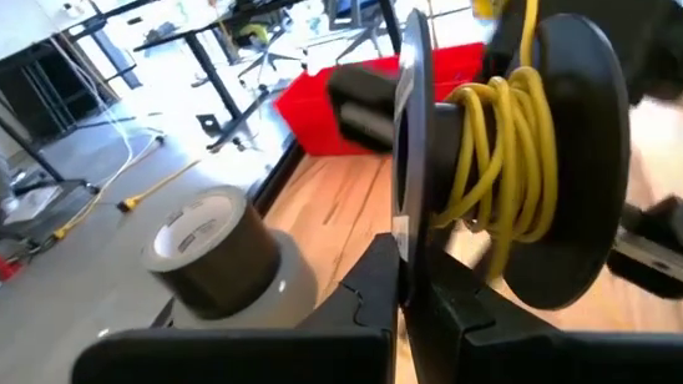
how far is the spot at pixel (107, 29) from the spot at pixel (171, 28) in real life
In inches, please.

About 70.1 inches.

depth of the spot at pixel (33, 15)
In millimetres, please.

About 3426 millimetres.

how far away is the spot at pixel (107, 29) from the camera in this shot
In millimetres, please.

About 3754 millimetres.

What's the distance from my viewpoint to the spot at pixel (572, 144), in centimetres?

About 9.2 centimetres.

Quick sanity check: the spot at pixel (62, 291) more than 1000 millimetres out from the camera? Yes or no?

Yes.

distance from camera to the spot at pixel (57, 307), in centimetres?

About 206.6 centimetres.

